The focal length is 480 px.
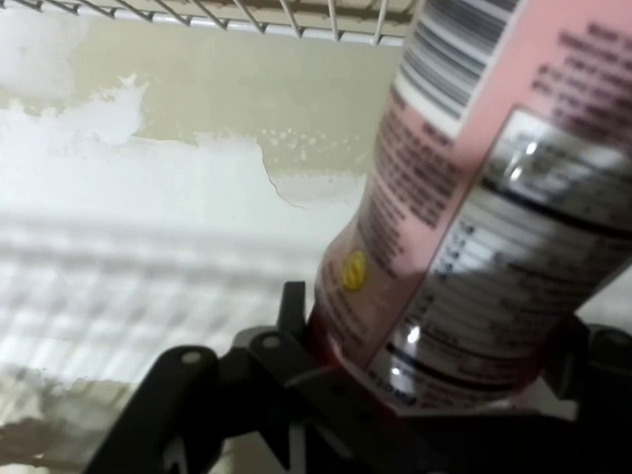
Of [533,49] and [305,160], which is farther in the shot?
[305,160]

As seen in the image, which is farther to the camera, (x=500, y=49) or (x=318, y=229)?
(x=318, y=229)

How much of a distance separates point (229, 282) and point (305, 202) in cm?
8.8

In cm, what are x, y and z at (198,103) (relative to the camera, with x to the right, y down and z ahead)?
(-8.6, -9.8, 35.7)

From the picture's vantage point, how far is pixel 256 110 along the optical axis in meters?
0.35

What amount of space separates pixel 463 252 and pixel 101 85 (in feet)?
1.12

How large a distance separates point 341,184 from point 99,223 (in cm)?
19.1

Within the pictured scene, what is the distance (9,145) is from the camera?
1.230 ft

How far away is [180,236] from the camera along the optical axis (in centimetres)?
37.7

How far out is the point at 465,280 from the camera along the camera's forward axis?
0.332ft

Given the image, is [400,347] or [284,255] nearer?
[400,347]

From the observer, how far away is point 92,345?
396 mm

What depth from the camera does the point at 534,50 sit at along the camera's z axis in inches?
3.03

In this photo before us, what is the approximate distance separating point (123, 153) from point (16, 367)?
201mm

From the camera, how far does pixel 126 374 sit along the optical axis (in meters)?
0.40

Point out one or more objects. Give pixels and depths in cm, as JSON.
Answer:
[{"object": "red bottle", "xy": [493, 210], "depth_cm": 9.1}]

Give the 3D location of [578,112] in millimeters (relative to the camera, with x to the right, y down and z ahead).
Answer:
(43, -20, 78)

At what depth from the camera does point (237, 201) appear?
36.8cm
